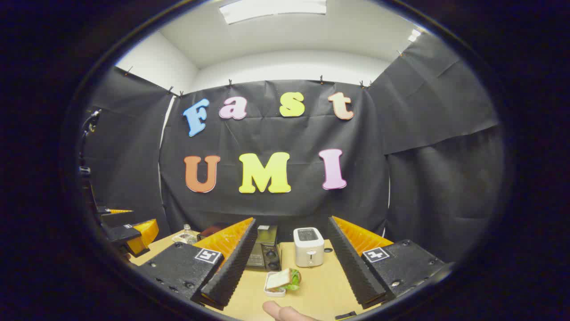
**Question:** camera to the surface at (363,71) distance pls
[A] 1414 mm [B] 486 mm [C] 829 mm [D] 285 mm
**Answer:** [A] 1414 mm

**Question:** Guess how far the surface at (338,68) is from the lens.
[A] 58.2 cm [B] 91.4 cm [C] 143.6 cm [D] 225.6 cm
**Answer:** [C] 143.6 cm

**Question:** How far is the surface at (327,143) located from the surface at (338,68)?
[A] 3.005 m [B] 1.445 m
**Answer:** [B] 1.445 m

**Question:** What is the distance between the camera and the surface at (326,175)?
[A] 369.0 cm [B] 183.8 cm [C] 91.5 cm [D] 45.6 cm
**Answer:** [C] 91.5 cm

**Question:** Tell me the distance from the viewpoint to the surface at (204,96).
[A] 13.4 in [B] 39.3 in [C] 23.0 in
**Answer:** [B] 39.3 in

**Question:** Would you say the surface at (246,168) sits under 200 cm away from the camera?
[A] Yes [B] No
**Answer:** [A] Yes

